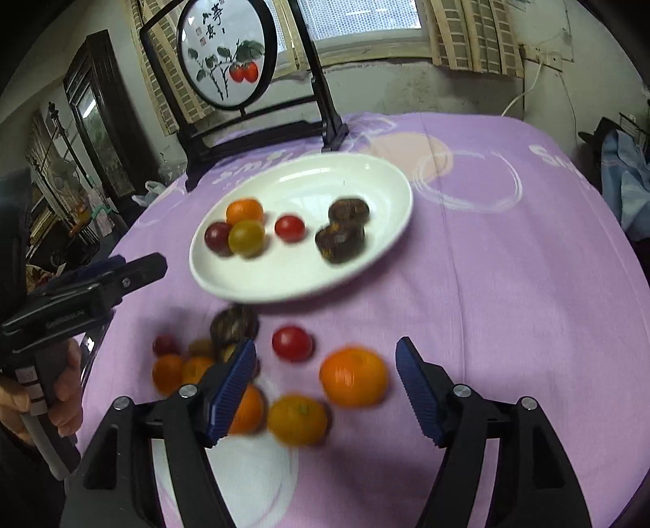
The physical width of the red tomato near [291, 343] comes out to 3.1 centimeters.
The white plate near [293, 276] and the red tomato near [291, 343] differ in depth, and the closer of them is the red tomato.
